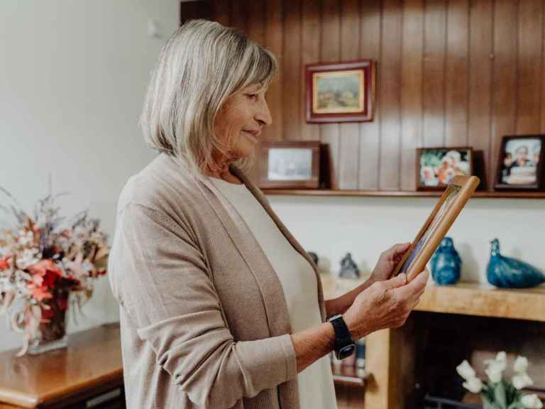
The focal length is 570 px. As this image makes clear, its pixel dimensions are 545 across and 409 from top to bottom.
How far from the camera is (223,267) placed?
1.00 m

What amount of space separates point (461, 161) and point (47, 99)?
1677mm

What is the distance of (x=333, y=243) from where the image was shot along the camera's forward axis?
272 centimetres

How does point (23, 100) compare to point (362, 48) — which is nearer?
point (23, 100)

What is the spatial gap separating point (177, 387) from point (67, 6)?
6.12ft

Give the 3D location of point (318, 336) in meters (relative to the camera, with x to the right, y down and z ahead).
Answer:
(0.08, 0.23, 0.98)

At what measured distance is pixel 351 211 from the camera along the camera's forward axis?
268 centimetres

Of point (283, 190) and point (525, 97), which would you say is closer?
point (525, 97)

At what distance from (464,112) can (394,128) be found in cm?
31

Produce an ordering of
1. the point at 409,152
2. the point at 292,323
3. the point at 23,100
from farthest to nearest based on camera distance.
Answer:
1. the point at 409,152
2. the point at 23,100
3. the point at 292,323

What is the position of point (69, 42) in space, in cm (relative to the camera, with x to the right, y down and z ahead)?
(-81, -65, 235)

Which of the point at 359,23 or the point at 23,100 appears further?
the point at 359,23

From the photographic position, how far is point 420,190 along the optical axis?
2447 millimetres

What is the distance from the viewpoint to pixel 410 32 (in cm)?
253

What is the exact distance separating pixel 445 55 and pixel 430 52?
7 centimetres

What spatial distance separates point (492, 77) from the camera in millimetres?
2365

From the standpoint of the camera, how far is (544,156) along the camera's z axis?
88.5 inches

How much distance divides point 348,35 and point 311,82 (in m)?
0.27

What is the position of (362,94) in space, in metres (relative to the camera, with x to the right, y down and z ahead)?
(0.42, -0.51, 2.60)

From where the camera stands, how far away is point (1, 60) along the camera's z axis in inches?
81.8

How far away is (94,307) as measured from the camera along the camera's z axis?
8.21 feet

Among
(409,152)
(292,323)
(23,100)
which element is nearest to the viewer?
(292,323)

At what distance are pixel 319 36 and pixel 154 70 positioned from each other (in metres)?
1.77
